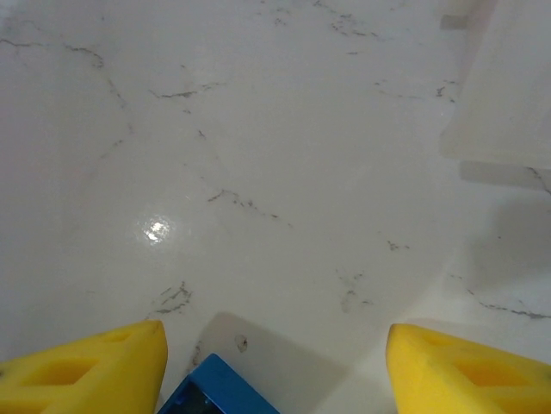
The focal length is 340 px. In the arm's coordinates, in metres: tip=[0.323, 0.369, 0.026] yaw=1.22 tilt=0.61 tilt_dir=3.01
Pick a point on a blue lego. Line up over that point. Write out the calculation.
Blue lego: at (213, 390)
Spot straight below the gripper: (283, 332)
Offset right in the image ≈ -0.015 m
Offset up in the image ≈ -0.011 m
Image right, in the arm's axes = (cos(yaw), sin(yaw)) = (cos(1.22), sin(1.22)) = (0.344, 0.939)
Image up, in the arm's axes = (-sin(yaw), cos(yaw)) = (-0.939, 0.344)
Move = offset right × image right + offset up × image up = -0.015 × (0.344, 0.939) + (-0.011) × (-0.939, 0.344) = (0.005, -0.018) m
Goal = tip + move = (0.323, 0.369) + (0.005, -0.018) = (0.328, 0.351) m
Length of the move = √(0.005² + (-0.018)²) = 0.019 m
Already lined up (within 0.02 m)? 0.019 < 0.02, so yes
